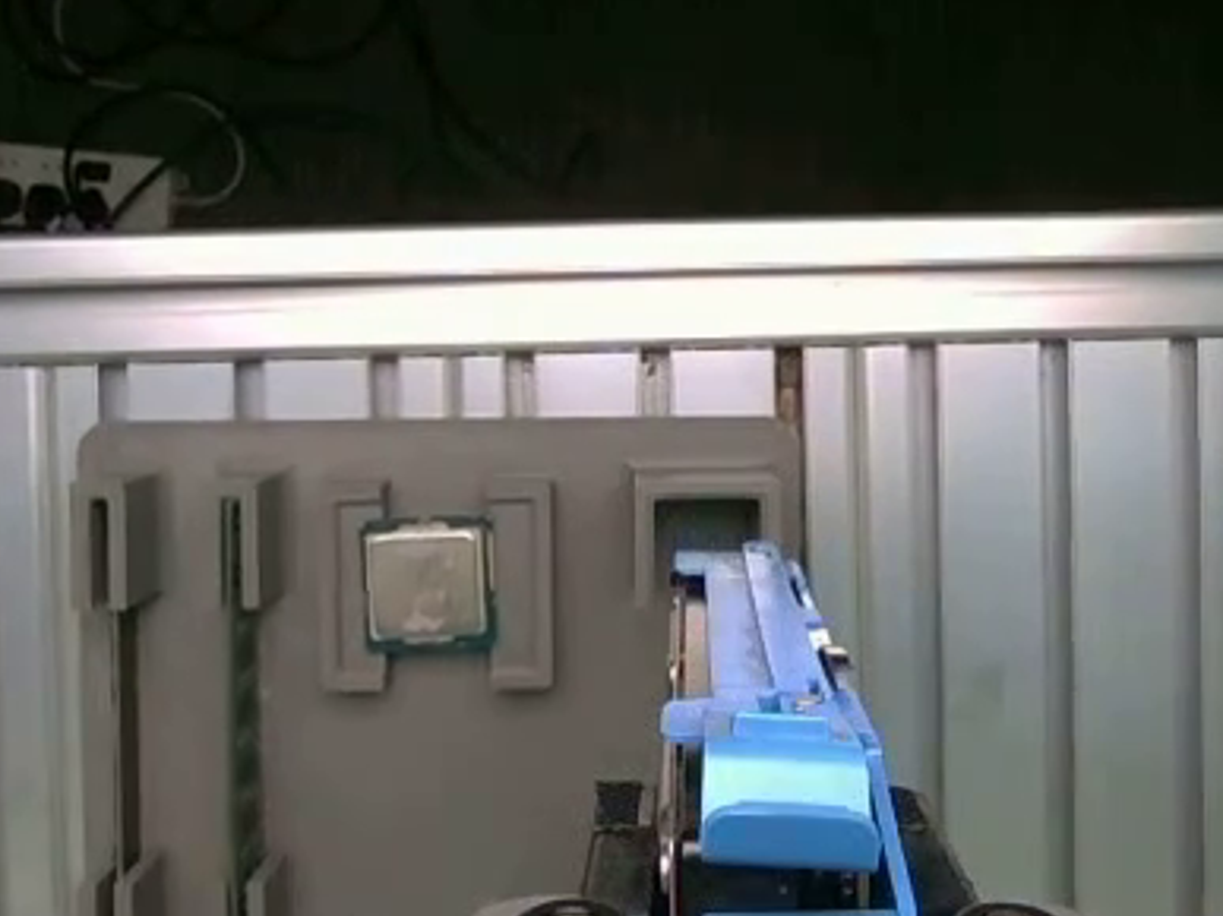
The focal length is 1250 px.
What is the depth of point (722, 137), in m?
1.193
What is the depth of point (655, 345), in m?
0.371
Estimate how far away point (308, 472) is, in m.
0.358
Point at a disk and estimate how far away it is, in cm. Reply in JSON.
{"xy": [756, 671], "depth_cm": 16.9}
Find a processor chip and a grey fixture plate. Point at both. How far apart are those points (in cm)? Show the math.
Processor chip: at (428, 592), depth ≈ 34.8 cm
Grey fixture plate: at (320, 848), depth ≈ 35.9 cm
Gap across the image ≈ 8.3 cm
Depth gap = 35.9 - 34.8 = 1.1 cm
Straight-line distance = sqrt(gap across the image^2 + depth gap^2) = sqrt(8.3^2 + 1.1^2) = 8.4 cm
